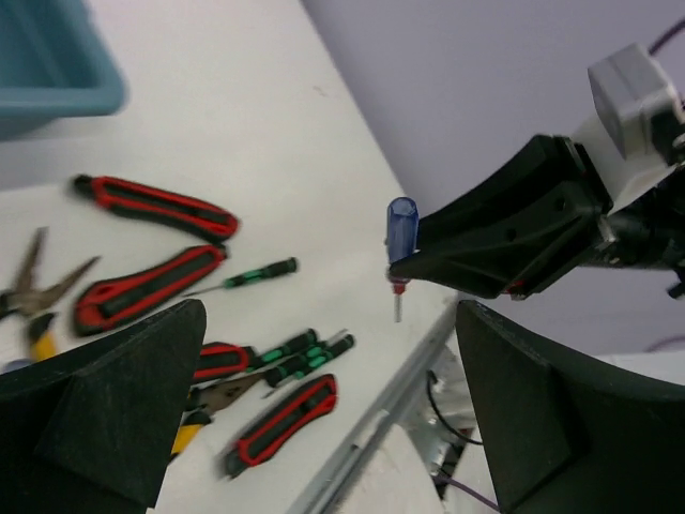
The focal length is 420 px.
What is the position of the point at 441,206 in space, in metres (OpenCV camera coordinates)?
(0.187, -0.110, 0.813)

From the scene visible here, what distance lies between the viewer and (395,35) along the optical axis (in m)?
0.76

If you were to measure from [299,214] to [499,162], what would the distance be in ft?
1.32

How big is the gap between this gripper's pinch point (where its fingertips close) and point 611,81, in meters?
0.17

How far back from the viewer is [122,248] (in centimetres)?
35.7

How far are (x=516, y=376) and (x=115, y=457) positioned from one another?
3.67 inches

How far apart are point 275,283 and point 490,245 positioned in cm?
28.3

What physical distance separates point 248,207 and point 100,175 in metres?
0.16

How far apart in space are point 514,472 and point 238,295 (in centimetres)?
36.2

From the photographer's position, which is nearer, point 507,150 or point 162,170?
point 162,170

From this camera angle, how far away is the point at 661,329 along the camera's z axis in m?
0.69

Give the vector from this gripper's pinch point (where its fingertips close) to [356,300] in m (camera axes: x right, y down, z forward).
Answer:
(0.021, 0.035, 0.419)

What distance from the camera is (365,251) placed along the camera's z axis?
0.63 m

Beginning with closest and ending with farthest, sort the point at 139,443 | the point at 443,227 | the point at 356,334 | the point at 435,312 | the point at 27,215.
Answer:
the point at 139,443
the point at 443,227
the point at 27,215
the point at 356,334
the point at 435,312

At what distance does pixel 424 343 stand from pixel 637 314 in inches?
15.06

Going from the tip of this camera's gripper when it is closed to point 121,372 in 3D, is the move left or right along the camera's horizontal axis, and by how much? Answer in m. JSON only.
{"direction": "left", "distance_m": 0.045}

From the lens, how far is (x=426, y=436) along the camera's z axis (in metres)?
0.55

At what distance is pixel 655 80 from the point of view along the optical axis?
0.19 meters

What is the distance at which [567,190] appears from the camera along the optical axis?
219mm

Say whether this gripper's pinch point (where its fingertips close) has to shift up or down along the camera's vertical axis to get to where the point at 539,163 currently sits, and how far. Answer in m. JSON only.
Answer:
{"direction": "up", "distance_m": 0.073}

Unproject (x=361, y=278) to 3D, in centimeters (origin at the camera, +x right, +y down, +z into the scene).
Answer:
(2.2, 2.3, 59.3)

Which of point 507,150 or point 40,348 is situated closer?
point 40,348

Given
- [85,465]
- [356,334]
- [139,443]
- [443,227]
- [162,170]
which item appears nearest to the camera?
[85,465]

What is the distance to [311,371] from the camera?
45.2cm

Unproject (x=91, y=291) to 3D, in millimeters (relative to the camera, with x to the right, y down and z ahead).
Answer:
(-192, 22, 313)

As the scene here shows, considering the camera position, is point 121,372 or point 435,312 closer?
point 121,372

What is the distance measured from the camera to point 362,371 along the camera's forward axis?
523 mm
